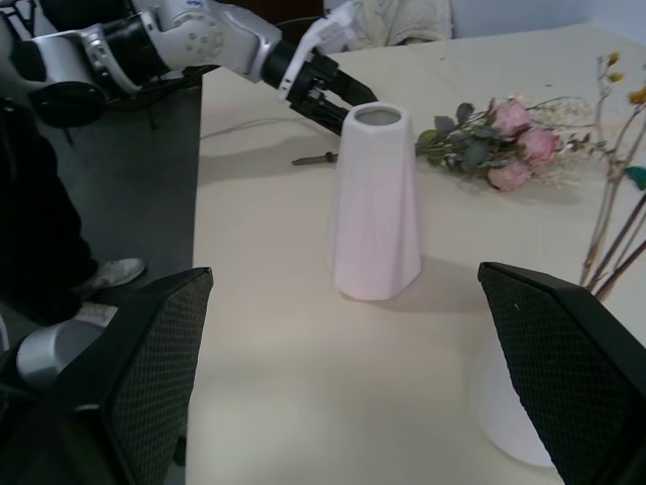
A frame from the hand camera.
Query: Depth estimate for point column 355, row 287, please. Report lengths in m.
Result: 0.333 metres.
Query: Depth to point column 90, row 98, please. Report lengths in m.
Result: 0.387 metres.
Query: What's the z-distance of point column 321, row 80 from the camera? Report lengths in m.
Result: 0.430 metres.
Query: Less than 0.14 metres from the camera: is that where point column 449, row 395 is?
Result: No.
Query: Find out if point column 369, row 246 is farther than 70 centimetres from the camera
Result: No.
